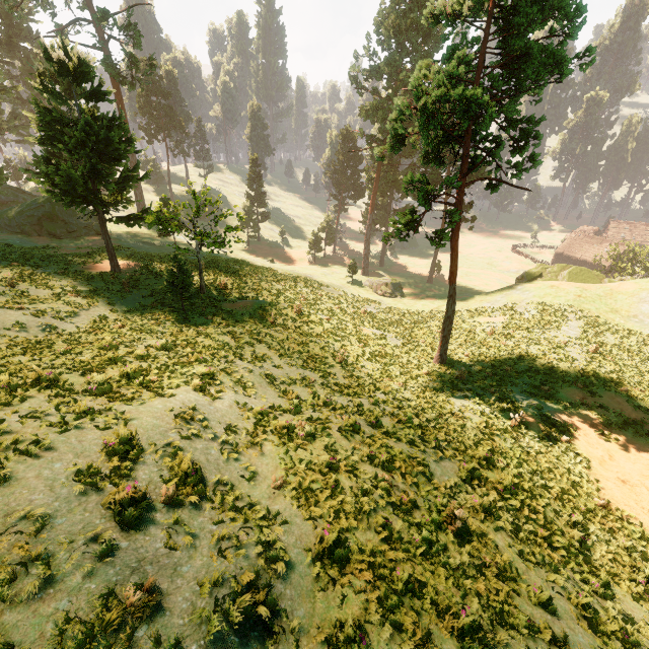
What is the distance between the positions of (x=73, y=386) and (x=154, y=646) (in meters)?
6.97

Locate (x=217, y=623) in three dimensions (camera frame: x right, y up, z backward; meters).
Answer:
(-1.46, -4.06, -4.41)

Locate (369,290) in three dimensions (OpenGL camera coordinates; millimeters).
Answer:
(6558, 4937, -47156)

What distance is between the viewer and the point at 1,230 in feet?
118

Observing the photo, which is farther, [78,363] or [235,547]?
[78,363]

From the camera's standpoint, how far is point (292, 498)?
754 cm

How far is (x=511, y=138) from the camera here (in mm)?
17250

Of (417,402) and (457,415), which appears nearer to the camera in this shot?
(457,415)

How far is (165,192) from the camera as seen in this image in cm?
7256

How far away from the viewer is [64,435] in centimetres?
664

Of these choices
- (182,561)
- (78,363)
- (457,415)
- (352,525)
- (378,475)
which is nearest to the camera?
(182,561)

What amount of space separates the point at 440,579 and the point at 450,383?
12.9m

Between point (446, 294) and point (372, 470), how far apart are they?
1712 inches

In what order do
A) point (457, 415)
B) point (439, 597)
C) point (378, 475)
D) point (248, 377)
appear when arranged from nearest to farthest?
point (439, 597), point (378, 475), point (248, 377), point (457, 415)

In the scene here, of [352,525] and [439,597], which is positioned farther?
[352,525]

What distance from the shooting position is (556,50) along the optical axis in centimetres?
1334

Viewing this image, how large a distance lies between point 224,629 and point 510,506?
8766 mm

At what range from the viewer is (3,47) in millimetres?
52281

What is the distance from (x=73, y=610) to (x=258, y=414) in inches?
257

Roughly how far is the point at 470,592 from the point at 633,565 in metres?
6.47

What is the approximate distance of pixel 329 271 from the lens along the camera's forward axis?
55.6 meters

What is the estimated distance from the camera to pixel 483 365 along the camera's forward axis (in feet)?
70.5

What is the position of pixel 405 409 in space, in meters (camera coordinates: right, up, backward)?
(3.55, -3.73, -14.30)
